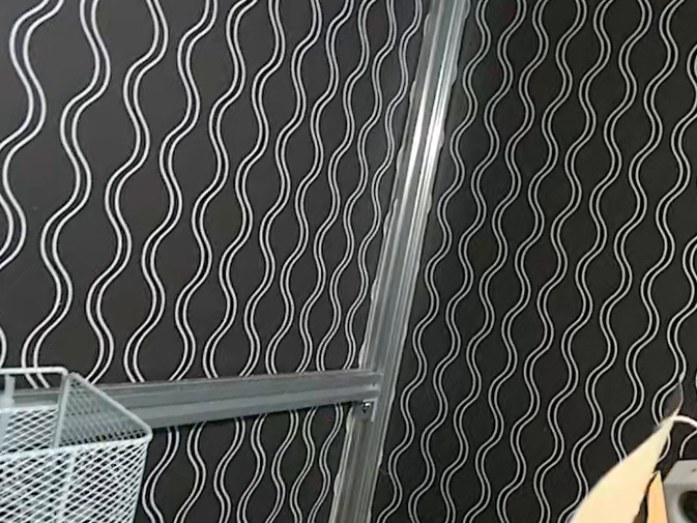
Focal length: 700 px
(1) Find the distance between the spot at pixel x=478, y=280 and the camera.
Solution: ~35.0 inches
(2) Find the distance between the spot at pixel x=157, y=411 and the camera.
Solution: ~25.8 inches
(3) Find the distance between the spot at pixel x=279, y=108 and the camera.
Solution: ~30.2 inches
(4) Find the distance between the spot at pixel x=233, y=8 and the camera.
Solution: ~27.6 inches
(5) Find the distance between the spot at pixel x=121, y=348 and the camera.
Solution: ~26.2 inches
(6) Find the distance between the spot at pixel x=365, y=309 and the camera.
Solution: ~37.1 inches
(7) Along the viewing direction, how far away is the spot at pixel x=277, y=69?
Solution: ~29.7 inches
